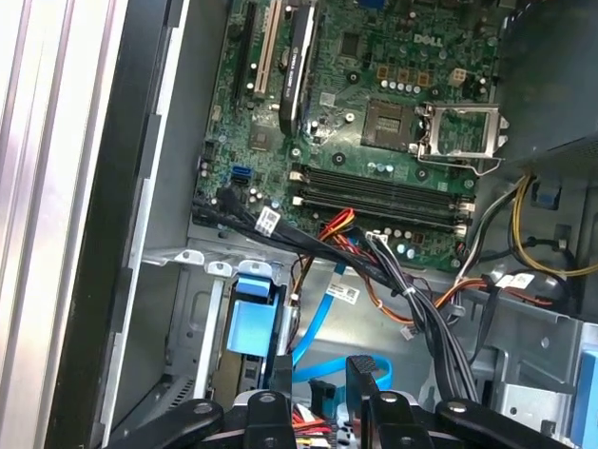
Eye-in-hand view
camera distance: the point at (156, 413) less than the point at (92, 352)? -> no
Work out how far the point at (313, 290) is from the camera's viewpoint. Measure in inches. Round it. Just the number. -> 14
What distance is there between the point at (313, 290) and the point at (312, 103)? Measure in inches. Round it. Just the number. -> 7
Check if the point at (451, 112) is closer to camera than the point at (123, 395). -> no
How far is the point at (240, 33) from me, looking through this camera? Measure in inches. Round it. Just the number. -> 13
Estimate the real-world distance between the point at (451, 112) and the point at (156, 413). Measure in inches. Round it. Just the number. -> 13
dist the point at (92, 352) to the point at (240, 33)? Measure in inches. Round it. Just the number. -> 11
